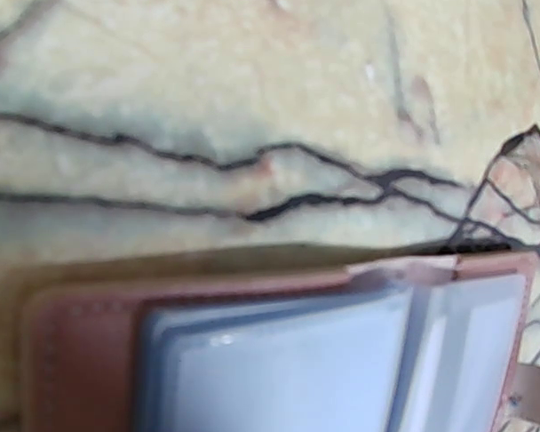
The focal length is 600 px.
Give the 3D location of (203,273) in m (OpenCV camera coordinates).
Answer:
(-0.010, 0.009, 0.093)

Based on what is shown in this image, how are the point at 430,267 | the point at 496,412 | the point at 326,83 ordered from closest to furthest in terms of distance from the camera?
the point at 326,83
the point at 430,267
the point at 496,412

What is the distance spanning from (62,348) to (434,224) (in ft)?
0.307

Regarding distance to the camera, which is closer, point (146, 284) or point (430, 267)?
point (146, 284)

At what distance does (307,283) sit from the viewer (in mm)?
103

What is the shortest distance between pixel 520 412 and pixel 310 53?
0.159m

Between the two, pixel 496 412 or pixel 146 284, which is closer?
pixel 146 284

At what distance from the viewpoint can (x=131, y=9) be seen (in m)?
0.077

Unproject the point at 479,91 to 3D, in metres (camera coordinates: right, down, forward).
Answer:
(0.055, -0.033, 0.145)

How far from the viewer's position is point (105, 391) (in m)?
0.078

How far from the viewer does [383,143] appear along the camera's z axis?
12.0 cm

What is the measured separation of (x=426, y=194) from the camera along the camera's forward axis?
13.4 cm

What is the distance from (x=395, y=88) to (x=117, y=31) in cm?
6.4

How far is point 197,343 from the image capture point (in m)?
0.081

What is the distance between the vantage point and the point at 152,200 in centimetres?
8.4

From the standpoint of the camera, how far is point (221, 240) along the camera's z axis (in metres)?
0.094

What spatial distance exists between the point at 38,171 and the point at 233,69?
0.113 ft

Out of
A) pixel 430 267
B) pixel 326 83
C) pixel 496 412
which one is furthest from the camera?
pixel 496 412

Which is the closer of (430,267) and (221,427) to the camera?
(221,427)

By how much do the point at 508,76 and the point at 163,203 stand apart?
117 millimetres

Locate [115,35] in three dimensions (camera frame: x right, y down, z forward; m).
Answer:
(-0.020, -0.025, 0.076)

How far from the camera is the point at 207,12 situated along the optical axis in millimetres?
86
